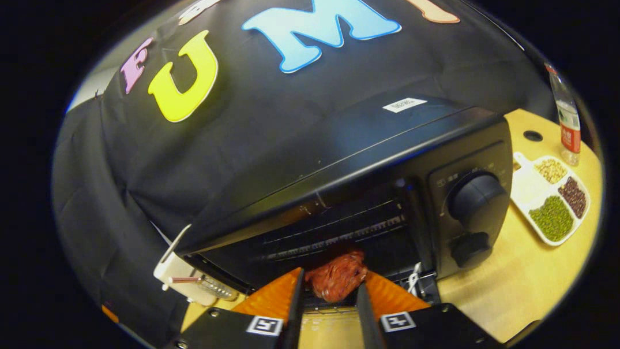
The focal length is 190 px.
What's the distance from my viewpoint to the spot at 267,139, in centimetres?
44.0
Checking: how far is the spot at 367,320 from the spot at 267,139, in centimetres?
43.9
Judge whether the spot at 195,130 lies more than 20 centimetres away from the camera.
Yes.
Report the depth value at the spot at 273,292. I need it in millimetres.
94
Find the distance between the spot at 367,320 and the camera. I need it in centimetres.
6.1
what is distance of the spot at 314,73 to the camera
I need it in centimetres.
35.8
